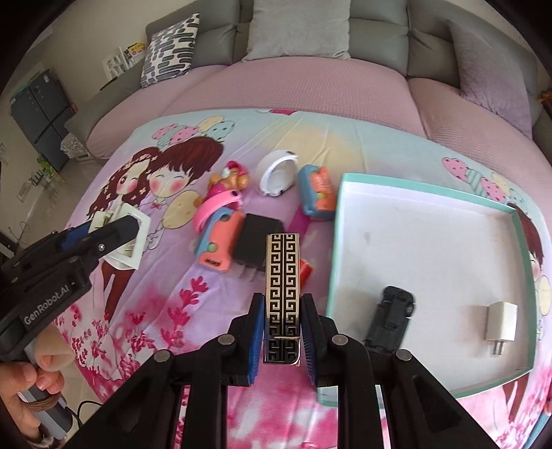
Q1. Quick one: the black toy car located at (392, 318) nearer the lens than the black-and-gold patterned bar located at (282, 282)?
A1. no

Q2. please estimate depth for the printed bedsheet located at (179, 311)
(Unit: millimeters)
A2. 207 mm

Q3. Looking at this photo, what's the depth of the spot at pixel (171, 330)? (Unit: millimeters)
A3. 198 mm

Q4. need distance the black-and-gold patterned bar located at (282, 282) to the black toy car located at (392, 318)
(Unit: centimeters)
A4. 10.4 cm

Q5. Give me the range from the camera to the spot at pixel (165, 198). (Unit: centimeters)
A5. 29.0 cm

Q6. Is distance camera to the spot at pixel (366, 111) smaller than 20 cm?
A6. no

